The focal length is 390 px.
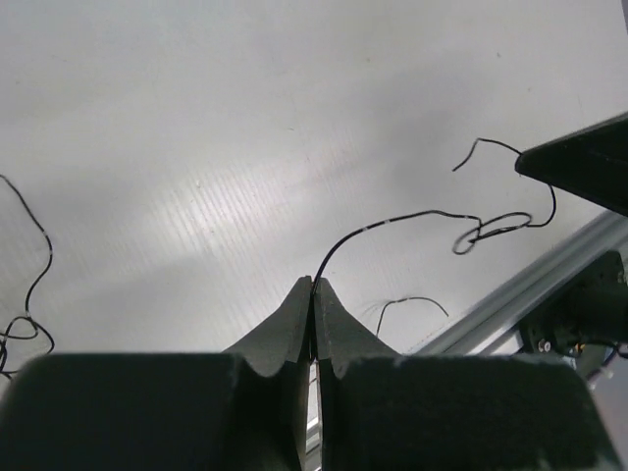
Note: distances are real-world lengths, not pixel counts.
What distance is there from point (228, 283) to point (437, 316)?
8.18 inches

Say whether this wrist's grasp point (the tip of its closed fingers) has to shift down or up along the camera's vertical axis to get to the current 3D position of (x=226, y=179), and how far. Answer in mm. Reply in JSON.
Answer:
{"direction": "up", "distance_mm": 63}

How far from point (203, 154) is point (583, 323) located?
445mm

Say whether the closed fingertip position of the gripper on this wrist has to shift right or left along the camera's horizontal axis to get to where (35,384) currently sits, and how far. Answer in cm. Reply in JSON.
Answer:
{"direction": "left", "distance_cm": 2.2}

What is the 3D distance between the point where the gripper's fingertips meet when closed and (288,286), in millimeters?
159

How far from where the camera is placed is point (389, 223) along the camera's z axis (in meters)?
0.346

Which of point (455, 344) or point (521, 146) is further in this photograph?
point (521, 146)

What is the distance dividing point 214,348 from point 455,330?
240mm

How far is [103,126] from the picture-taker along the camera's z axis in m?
0.247

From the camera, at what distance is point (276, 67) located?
0.296m

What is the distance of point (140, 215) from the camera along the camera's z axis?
10.15 inches

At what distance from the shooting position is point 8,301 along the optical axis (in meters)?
0.228

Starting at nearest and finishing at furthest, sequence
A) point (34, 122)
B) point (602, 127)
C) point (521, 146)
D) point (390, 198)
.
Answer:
point (602, 127) → point (34, 122) → point (390, 198) → point (521, 146)

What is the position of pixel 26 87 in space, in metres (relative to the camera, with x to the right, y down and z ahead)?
(-0.174, -0.092, 0.229)

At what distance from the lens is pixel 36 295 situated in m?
0.234

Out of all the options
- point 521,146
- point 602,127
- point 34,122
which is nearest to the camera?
point 602,127

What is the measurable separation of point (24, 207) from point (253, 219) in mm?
143

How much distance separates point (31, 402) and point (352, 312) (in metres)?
0.309

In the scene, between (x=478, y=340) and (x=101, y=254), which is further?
(x=478, y=340)

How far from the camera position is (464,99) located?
382mm

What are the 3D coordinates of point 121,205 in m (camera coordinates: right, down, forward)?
(-0.129, -0.024, 0.252)

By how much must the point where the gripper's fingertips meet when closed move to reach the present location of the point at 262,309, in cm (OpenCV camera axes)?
(-4.0, 3.5, 14.7)

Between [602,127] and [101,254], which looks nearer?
[602,127]

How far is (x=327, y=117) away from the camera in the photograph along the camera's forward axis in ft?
1.038

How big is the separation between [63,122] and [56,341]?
13.7 centimetres

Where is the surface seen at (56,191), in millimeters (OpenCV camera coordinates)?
(-162, -31, 237)

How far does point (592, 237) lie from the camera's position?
48.2 centimetres
